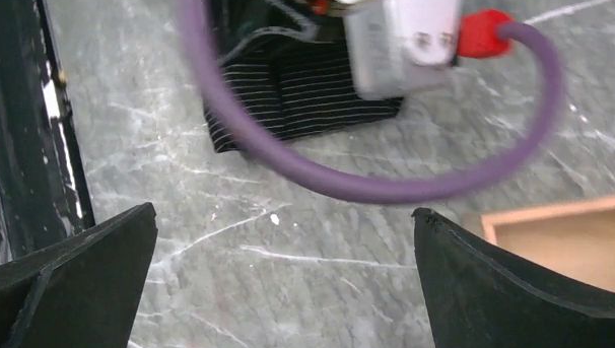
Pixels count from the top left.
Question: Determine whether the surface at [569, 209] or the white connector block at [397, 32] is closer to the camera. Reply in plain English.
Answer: Pretty sure it's the white connector block at [397, 32].

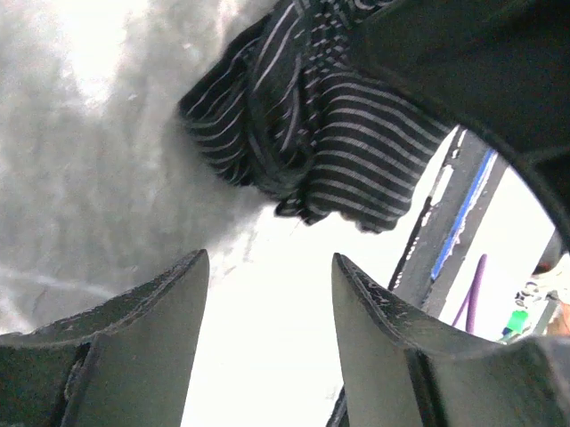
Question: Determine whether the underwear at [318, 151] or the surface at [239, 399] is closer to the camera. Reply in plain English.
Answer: Pretty sure it's the underwear at [318, 151].

